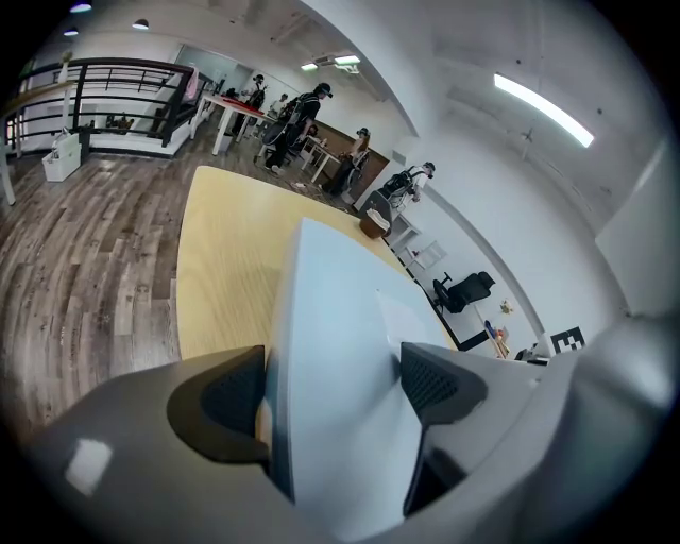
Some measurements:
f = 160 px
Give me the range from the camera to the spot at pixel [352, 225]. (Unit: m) 0.522 metres
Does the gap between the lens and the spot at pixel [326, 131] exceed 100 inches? yes
